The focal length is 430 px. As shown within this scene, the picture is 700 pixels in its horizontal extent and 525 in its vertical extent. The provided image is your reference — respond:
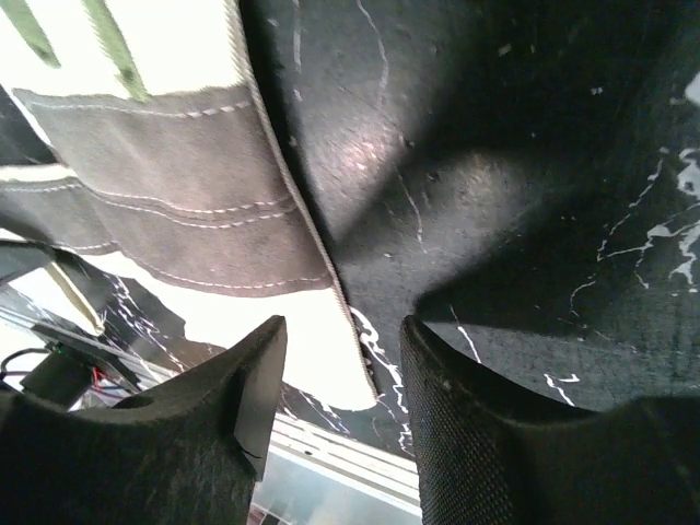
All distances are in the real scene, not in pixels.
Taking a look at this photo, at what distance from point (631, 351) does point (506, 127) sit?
73 mm

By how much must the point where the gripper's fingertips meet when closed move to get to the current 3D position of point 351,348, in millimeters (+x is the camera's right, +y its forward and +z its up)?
(3, 31, -14)

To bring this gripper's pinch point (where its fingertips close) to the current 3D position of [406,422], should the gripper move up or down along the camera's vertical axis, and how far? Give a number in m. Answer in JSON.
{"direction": "down", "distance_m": 0.061}

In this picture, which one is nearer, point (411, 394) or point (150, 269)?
point (411, 394)

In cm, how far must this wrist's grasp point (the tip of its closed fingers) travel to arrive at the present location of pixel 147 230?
8.2

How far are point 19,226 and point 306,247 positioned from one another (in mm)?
163

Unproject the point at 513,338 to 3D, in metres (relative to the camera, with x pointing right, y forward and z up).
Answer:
(0.051, 0.135, -0.022)

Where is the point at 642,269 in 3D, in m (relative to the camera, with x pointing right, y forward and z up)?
(0.067, 0.097, -0.001)

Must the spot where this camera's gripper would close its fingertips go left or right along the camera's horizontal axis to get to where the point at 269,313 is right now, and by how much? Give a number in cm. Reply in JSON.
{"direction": "left", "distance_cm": 3.0}

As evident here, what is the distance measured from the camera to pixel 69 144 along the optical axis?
0.496ft

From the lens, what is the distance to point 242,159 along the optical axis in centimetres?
11.7

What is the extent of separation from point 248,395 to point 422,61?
80 millimetres

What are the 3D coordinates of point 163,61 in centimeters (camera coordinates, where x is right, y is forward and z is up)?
(-4.6, 10.4, 5.0)

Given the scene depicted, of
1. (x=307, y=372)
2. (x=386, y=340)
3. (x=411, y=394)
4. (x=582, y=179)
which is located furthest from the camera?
(x=307, y=372)

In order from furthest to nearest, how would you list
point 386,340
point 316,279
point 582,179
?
point 386,340
point 316,279
point 582,179

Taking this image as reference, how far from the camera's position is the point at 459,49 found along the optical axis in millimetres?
83

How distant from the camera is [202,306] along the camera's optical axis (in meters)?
0.19

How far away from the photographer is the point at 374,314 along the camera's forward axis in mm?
163

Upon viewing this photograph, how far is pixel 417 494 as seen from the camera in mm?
298

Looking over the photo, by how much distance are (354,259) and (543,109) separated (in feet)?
0.25

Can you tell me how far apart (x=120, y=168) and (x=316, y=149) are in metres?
0.07

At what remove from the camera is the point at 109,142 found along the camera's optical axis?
13.6cm

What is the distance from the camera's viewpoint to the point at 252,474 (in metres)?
0.10

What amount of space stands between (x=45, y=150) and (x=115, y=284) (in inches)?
4.53

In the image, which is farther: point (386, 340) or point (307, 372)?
point (307, 372)

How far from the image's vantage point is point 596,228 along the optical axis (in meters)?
0.10
